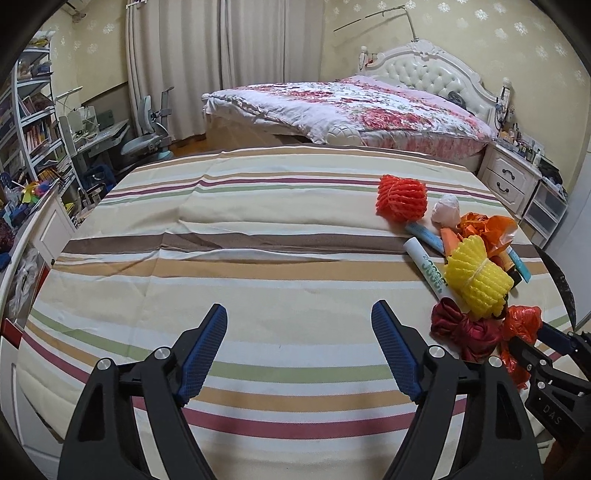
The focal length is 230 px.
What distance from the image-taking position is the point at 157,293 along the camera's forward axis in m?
0.179

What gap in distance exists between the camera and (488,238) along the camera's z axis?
174 mm

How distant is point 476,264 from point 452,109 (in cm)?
181.1

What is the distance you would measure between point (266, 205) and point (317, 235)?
0.262ft

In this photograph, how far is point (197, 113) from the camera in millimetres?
2116

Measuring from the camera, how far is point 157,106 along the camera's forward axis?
5.788 feet

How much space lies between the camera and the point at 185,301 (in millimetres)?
175

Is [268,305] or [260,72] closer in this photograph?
[268,305]

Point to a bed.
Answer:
(351, 107)

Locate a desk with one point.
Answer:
(103, 139)

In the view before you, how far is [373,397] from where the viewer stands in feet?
0.408

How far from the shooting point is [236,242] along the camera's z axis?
0.738 ft

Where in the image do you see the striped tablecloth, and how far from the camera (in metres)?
[222,240], 0.227 metres

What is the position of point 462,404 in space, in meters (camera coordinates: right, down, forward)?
(0.126, 0.120, 0.107)

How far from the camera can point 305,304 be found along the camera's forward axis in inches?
6.99

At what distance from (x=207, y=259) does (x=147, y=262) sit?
74mm

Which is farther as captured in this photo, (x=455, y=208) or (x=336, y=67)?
(x=336, y=67)

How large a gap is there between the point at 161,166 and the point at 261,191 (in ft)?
0.870

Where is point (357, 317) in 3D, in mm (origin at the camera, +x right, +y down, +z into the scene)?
(46, 55, 169)

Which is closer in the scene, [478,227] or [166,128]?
[478,227]
